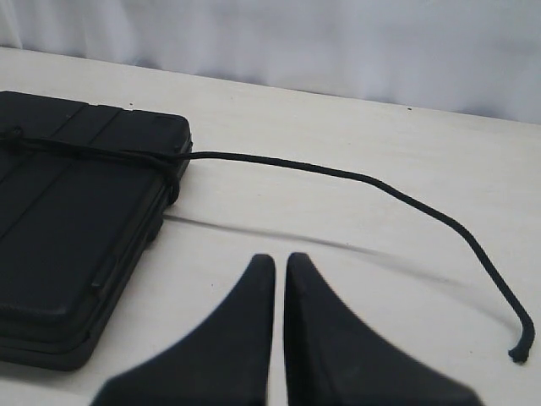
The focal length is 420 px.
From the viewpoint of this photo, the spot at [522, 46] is 25 in away.
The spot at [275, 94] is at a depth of 27 in.
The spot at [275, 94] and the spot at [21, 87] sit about 15 in from each other.
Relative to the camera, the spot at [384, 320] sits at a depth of 13 in.
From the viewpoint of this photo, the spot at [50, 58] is 29 in away.
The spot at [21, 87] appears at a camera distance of 25 in.
